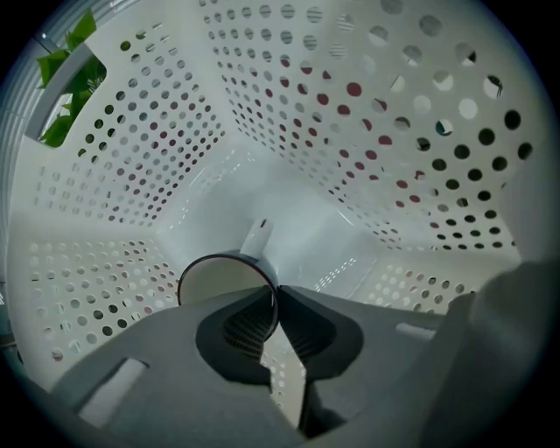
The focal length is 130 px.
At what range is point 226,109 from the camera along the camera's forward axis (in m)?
0.146

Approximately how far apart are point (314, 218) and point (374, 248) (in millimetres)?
101

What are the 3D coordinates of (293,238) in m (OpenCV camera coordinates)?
(0.020, 0.023, 0.188)

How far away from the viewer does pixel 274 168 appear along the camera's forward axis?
19.1cm

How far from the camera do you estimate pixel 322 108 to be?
78mm

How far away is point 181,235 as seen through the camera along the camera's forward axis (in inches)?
7.59

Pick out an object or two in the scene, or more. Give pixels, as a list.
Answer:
- basket (131, 157)
- white cup (223, 280)

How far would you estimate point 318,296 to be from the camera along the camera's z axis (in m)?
0.082

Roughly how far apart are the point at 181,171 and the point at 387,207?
276 millimetres

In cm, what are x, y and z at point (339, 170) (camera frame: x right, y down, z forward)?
(6.2, -5.3, 12.4)

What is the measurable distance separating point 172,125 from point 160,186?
0.090m

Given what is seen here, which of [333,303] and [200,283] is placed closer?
[333,303]

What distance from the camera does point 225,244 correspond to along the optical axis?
7.67 inches

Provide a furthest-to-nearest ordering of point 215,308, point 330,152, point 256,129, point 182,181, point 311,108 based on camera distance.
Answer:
point 182,181 → point 256,129 → point 330,152 → point 311,108 → point 215,308

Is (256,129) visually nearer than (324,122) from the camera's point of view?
No

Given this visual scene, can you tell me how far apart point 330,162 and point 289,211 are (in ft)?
0.291

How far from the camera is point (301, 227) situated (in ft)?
0.615

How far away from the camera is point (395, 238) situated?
5.20 inches
